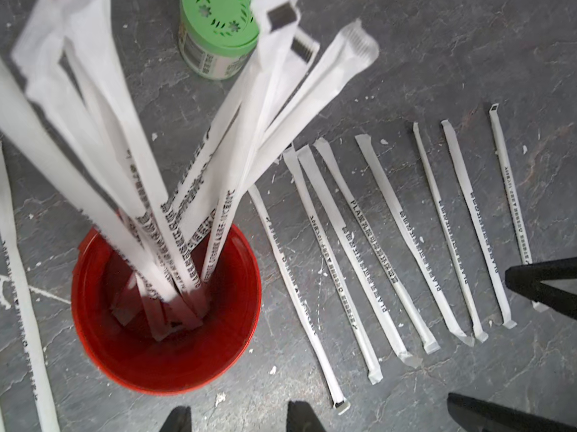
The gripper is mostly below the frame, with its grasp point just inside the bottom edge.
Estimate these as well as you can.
* **move to the green-lidded jar at (217, 11) in tool frame:** 1.7cm to the left; 11.8cm up; 23.9cm forward
